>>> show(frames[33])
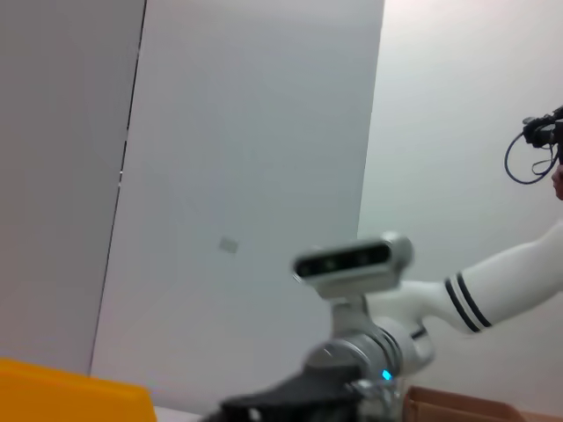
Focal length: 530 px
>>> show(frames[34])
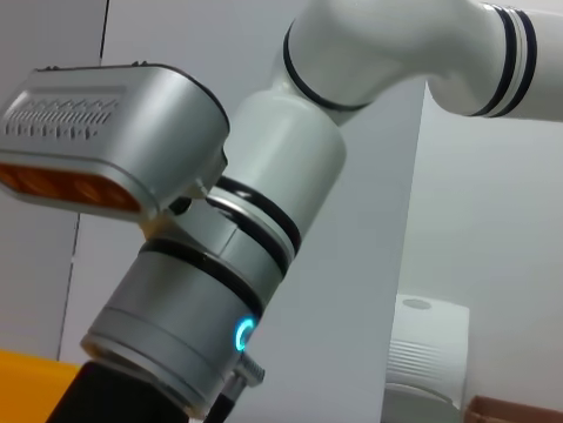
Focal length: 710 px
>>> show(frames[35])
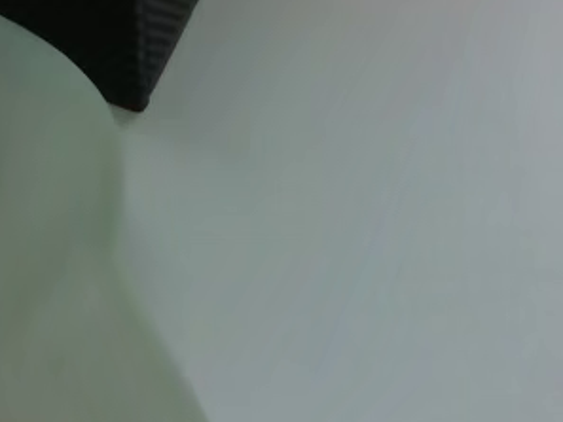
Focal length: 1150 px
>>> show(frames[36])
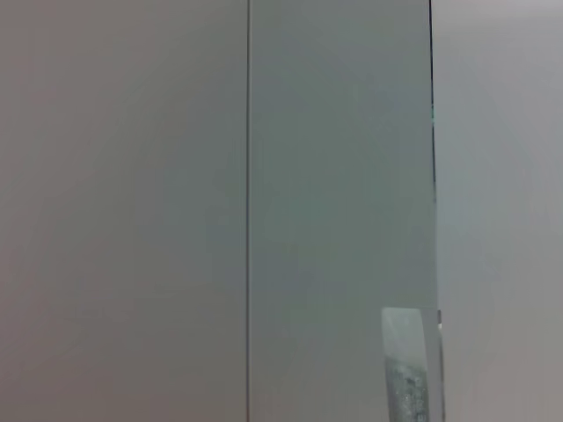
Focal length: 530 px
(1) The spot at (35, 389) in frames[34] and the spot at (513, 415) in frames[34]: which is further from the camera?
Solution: The spot at (513, 415) in frames[34]
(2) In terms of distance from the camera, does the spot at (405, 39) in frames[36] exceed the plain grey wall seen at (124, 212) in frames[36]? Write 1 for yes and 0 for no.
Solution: 1
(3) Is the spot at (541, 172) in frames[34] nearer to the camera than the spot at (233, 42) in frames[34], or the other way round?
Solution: The spot at (233, 42) in frames[34]
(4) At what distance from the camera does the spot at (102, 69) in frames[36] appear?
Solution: 0.35 meters
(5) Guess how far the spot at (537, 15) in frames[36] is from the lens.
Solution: 0.72 meters
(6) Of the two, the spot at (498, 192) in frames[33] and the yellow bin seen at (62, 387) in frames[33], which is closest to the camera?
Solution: The yellow bin seen at (62, 387) in frames[33]
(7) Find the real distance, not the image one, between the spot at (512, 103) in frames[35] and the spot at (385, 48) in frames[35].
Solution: 0.03 meters
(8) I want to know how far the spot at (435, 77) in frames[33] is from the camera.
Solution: 2.77 meters
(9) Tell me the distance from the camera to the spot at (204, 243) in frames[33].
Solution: 0.88 meters
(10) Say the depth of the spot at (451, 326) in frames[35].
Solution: 0.24 meters
